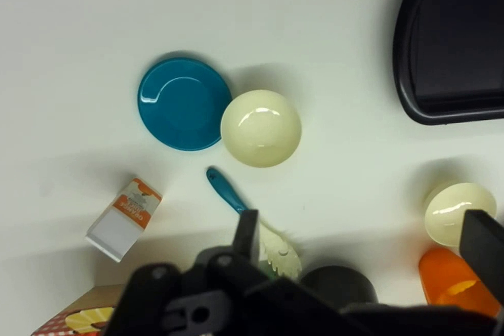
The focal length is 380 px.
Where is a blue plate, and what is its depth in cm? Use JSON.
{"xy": [184, 104], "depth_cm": 39.7}
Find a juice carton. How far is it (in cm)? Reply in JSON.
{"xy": [125, 219], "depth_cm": 36.6}
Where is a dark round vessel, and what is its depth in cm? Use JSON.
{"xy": [338, 285], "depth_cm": 44.1}
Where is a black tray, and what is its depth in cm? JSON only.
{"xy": [458, 109], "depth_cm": 39.2}
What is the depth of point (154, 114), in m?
0.40
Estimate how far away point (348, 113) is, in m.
0.41
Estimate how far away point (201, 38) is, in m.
0.38
